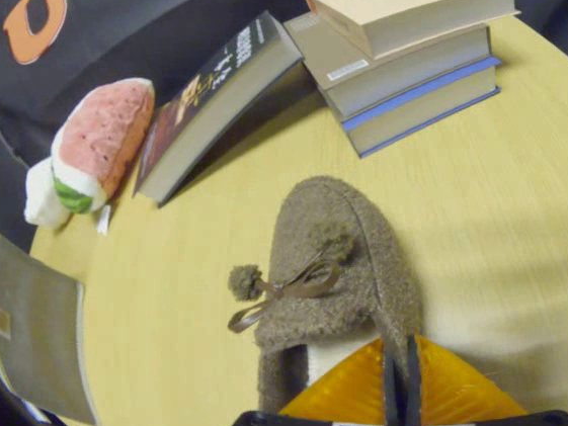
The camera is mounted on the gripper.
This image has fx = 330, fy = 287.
nearest to cam (point 463,219|point 150,195)	point 463,219
point 219,143 compared to point 436,170, nearer	point 436,170
point 501,101 z distance from camera	25 cm
